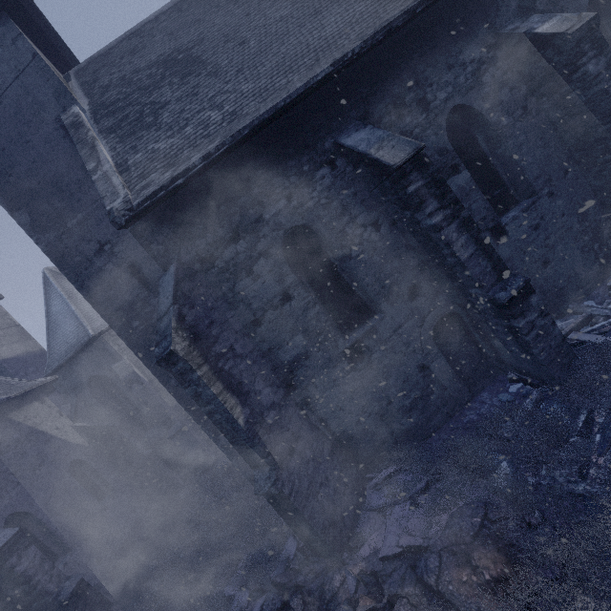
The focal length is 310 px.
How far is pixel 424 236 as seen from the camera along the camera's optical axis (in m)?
5.73

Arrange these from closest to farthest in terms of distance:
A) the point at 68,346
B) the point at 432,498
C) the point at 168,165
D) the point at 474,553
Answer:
the point at 474,553
the point at 432,498
the point at 168,165
the point at 68,346

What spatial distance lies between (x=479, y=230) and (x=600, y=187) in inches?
161

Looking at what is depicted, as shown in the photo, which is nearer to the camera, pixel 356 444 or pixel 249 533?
pixel 356 444

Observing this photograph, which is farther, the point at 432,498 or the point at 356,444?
the point at 356,444

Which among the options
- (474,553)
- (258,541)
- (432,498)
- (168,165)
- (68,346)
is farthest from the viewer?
(68,346)

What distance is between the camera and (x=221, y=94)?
6434 mm

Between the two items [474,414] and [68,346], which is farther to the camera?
[68,346]

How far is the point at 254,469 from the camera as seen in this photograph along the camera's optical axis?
5.41 m

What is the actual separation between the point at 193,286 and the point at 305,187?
2899 mm

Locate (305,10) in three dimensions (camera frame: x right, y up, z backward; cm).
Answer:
(-1, 686, -709)

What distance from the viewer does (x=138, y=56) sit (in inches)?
326

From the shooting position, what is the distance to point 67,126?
719cm

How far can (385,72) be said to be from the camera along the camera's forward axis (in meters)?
6.19

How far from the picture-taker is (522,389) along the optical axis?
6180 mm

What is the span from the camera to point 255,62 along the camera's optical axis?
21.8ft

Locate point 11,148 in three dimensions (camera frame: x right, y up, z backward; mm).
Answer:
(-7166, 3833, -7457)

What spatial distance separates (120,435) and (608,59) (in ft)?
61.4

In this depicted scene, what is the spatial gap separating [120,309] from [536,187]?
408 inches

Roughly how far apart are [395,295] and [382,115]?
3671 millimetres

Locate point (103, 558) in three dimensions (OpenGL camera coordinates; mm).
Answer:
(-6671, -8375, -10094)

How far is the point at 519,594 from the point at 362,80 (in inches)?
326

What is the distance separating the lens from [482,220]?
262 inches
